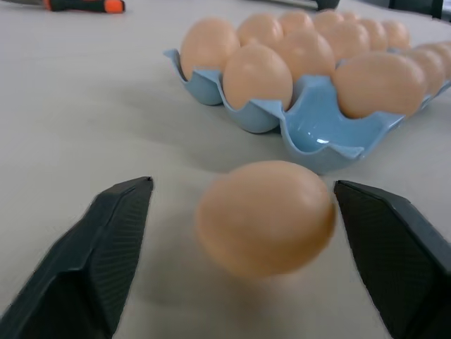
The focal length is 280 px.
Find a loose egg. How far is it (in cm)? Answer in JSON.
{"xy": [266, 216], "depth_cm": 8.0}
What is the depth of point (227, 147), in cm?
16.4
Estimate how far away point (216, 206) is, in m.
0.09
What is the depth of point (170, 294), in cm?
9.1
